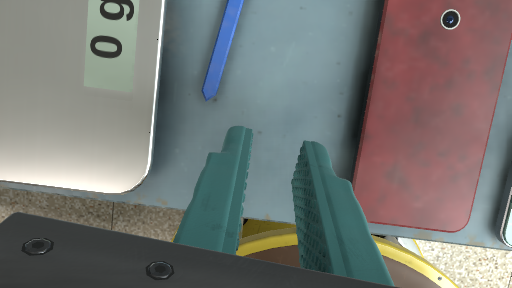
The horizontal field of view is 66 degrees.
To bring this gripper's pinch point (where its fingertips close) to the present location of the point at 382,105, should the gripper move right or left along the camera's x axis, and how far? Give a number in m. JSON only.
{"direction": "right", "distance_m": 0.058}

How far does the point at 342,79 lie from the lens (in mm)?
211

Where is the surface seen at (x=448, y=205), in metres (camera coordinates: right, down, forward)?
(0.104, 0.033, 0.211)

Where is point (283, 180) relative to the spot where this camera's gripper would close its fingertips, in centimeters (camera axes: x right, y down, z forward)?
(0.8, 1.4, 3.5)

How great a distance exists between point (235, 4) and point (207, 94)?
0.048m

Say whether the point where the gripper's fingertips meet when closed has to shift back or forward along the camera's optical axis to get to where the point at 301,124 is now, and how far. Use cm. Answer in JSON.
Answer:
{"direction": "forward", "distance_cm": 2.9}

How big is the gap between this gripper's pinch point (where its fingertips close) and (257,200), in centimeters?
4.5

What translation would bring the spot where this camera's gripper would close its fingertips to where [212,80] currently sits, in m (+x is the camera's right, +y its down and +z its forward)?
(-0.031, -0.040, 0.021)

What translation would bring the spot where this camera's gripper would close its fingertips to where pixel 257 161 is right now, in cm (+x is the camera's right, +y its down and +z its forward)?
(-0.7, 0.3, 3.3)

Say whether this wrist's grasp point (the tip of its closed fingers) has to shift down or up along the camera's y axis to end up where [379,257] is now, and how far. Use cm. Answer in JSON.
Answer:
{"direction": "down", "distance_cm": 2.4}

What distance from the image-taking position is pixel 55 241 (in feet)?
0.222

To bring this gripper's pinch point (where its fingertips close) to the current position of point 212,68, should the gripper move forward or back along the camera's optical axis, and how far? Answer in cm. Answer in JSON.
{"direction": "forward", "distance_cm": 2.0}

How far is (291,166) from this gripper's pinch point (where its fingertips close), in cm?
3.6

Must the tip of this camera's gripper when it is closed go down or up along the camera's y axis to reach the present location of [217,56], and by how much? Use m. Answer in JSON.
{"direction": "up", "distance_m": 0.052}

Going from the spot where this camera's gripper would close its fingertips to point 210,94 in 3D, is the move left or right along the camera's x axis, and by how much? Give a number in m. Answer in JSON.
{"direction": "left", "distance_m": 0.032}

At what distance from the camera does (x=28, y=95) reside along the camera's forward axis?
19.4 cm

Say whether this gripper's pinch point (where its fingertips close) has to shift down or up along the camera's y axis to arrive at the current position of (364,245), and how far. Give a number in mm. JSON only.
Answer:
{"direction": "down", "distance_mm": 21}

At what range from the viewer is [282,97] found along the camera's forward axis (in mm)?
212
